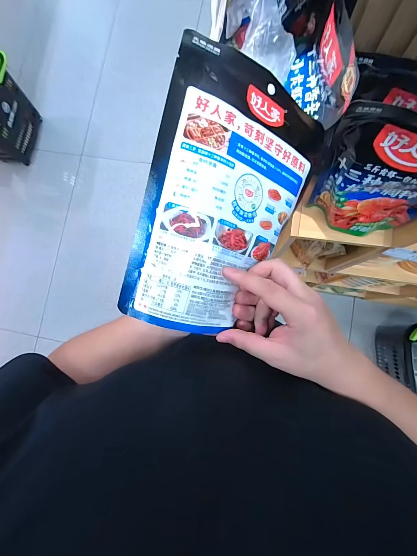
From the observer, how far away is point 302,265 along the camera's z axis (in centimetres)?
84.5

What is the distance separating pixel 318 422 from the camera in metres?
0.324

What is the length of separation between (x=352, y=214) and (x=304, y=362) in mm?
323

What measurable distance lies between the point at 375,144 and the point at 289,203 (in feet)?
0.487

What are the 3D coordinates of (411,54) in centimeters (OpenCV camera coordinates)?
(26.8, -29.6, 34.5)

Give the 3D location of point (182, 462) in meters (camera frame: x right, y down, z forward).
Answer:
(-0.034, 0.240, 0.341)

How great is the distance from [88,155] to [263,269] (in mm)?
1967

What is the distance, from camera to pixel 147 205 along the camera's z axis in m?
0.231

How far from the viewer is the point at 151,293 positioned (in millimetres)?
239

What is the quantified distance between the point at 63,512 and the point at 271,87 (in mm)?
471

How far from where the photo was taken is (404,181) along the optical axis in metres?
0.346

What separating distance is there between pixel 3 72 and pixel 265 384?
218.7 cm

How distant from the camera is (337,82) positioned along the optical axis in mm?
333

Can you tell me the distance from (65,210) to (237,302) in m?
1.877

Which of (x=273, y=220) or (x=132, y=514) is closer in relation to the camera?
(x=273, y=220)

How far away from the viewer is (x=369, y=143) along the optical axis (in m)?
0.325

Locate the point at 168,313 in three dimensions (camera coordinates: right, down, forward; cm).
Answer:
(-3.7, 3.3, 24.1)

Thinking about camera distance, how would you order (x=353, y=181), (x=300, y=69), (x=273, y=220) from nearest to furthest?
(x=273, y=220) < (x=353, y=181) < (x=300, y=69)

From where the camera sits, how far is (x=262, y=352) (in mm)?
259

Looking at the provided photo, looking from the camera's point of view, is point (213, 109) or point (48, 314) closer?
point (213, 109)

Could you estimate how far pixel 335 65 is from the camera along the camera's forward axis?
1.082 ft

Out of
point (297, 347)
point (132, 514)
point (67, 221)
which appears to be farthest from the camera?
point (67, 221)
